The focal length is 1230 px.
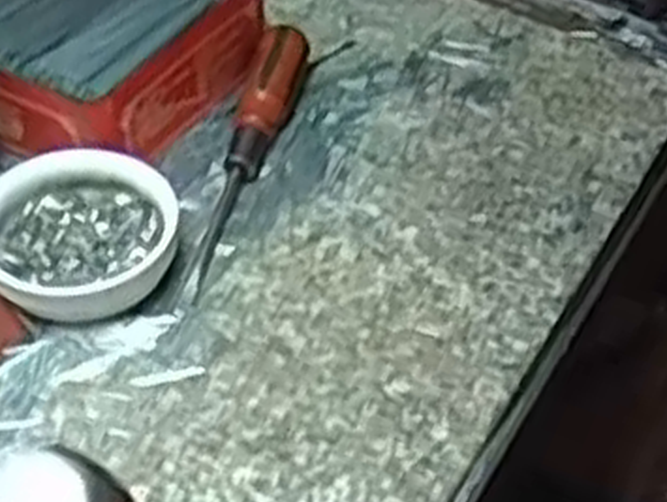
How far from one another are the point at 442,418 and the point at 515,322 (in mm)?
55

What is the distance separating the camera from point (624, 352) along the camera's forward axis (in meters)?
0.948

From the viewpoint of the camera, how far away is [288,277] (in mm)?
489

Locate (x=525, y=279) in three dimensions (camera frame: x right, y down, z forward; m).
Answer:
(0.077, 0.011, 0.488)

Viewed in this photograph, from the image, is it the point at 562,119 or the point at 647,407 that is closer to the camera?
the point at 562,119

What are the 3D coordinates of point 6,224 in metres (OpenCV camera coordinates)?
(-0.124, -0.010, 0.491)

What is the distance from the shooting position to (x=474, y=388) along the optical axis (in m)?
0.450

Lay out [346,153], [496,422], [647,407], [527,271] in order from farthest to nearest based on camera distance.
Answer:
[647,407] > [346,153] > [527,271] > [496,422]

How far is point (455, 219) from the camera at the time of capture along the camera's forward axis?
0.512 m

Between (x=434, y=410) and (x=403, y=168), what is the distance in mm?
133

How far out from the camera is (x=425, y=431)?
436 millimetres

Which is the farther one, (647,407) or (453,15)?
(647,407)

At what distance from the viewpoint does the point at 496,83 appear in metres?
0.574

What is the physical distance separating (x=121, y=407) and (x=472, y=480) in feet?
0.415

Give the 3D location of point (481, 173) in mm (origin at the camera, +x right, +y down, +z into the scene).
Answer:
(64, -33, 532)

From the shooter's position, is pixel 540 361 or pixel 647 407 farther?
pixel 647 407

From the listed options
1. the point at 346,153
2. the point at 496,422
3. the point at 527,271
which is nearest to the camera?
the point at 496,422

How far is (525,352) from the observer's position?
0.461 meters

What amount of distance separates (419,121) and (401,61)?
4.6cm

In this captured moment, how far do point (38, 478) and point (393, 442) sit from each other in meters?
0.279

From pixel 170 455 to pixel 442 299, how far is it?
12.2 cm

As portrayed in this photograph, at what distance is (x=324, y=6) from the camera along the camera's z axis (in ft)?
2.026

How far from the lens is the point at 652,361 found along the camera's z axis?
0.951m
